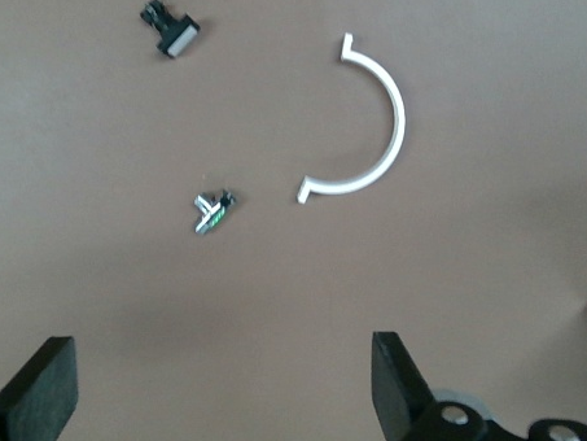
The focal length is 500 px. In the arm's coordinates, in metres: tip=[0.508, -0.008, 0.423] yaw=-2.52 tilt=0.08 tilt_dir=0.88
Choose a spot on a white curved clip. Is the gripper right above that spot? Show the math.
White curved clip: at (312, 186)
Where the gripper would land: (277, 169)
Error right in the picture ≈ 0.042 m
Error up in the picture ≈ -0.017 m
Picture right, in the arm's axes = (cos(yaw), sin(yaw)) = (cos(-2.52), sin(-2.52)) = (-0.813, -0.582)
Picture up, in the arm's axes = (-sin(yaw), cos(yaw)) = (0.582, -0.813)
Move = error right · picture right + error up · picture up = 0.042 · (-0.813, -0.582) + (-0.017) · (0.582, -0.813) = (-0.044, -0.011) m
Target = tip + move = (0.508, -0.008) + (-0.044, -0.011) = (0.464, -0.019) m
Length of the move = √((-0.044)² + (-0.011)²) = 0.045 m
Lined up (within 0.02 m)? 0.045 ≥ 0.02, so no
